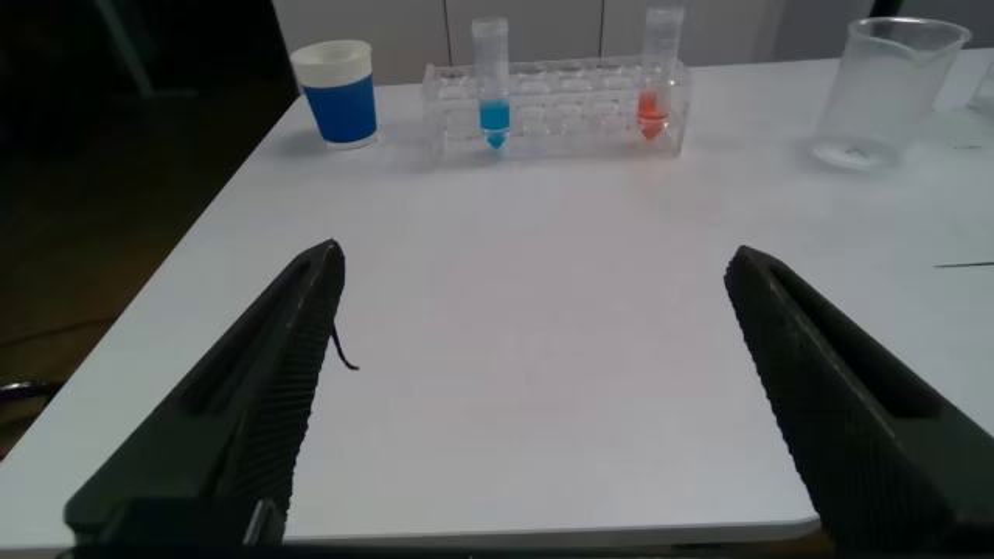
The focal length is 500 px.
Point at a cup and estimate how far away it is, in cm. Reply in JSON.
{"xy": [333, 64], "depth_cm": 46.0}
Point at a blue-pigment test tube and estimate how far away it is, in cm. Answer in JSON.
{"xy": [491, 25], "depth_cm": 41.9}
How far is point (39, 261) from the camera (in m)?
1.775
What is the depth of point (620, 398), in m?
0.268
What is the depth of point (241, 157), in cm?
230.5
